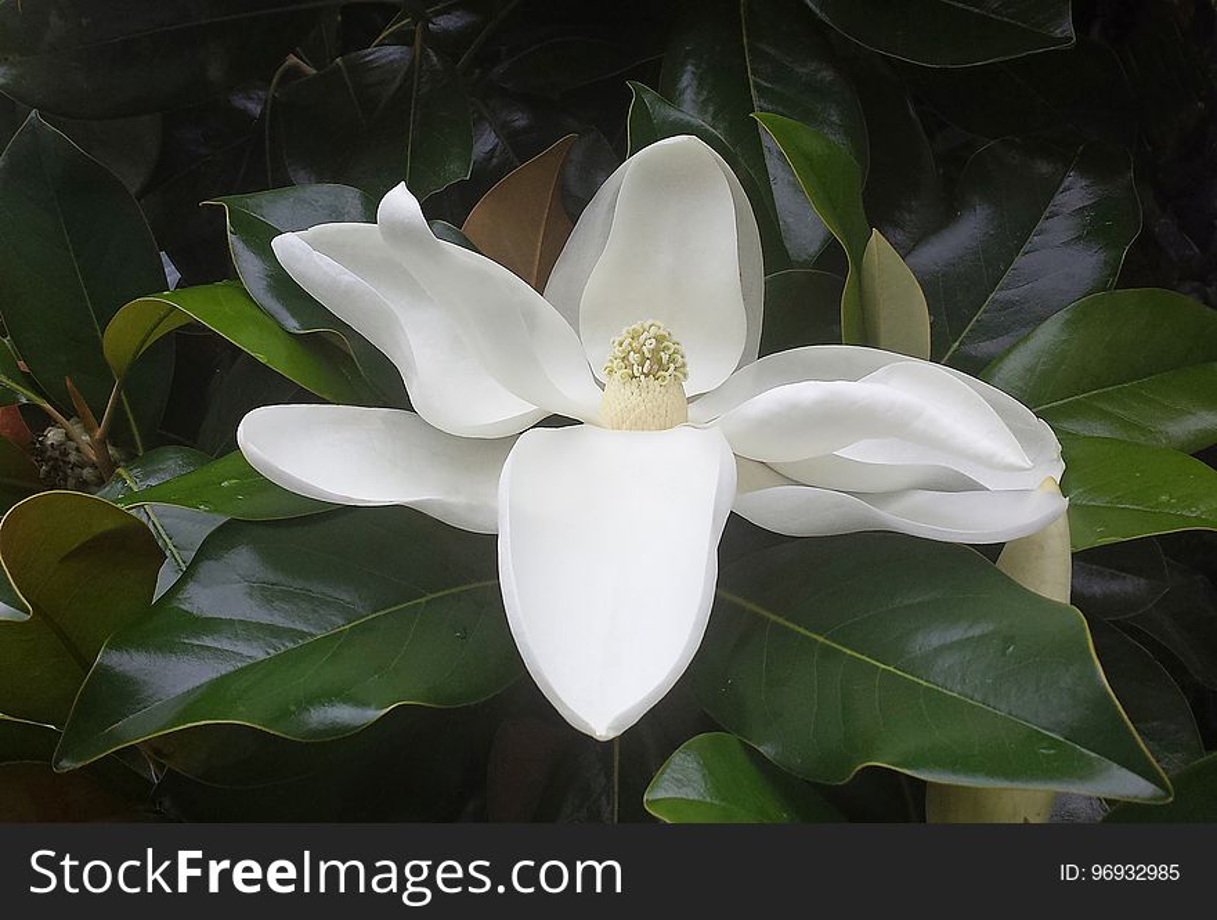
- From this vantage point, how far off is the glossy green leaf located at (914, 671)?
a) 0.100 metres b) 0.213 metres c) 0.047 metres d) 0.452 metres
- d)
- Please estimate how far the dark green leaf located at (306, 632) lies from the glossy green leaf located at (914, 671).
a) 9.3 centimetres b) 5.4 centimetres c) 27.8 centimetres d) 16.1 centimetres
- d)
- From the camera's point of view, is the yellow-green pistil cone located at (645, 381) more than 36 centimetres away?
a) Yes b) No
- a)
